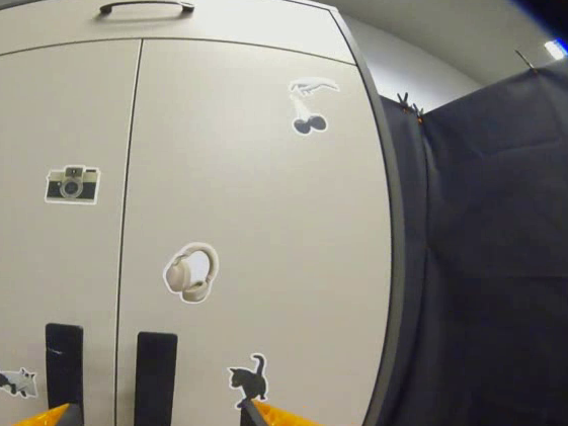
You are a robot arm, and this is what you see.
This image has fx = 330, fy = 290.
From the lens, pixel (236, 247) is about 27.1 centimeters away.
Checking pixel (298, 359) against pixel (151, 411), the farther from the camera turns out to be pixel (298, 359).
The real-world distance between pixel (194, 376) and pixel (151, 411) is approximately 5.2 centimeters.
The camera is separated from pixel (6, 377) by 17.0 centimeters.
